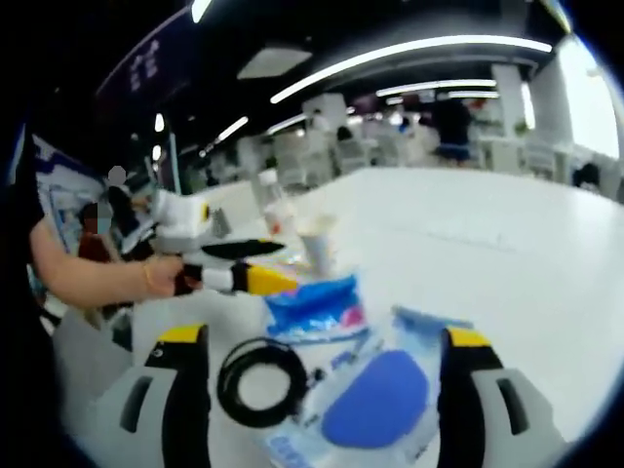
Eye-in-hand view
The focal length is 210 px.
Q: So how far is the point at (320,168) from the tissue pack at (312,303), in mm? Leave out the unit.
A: 3137
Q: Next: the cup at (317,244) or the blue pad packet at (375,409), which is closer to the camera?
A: blue pad packet
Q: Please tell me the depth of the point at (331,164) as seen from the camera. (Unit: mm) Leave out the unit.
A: 3255
